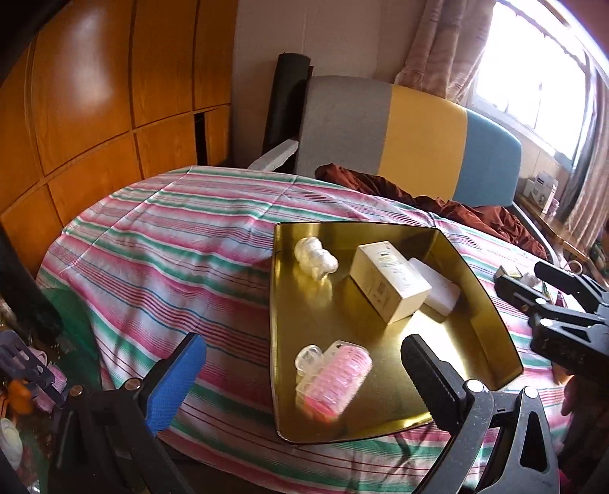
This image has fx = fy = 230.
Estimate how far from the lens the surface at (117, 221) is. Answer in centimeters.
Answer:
40.2 centimeters
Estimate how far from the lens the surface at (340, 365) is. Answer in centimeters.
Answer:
18.8 centimeters
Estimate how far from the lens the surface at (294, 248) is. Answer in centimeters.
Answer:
34.8 centimeters
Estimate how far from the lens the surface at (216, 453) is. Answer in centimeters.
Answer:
14.8 centimeters
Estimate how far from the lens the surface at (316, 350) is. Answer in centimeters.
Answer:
20.9 centimeters
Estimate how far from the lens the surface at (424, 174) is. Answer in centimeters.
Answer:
87.7 centimeters
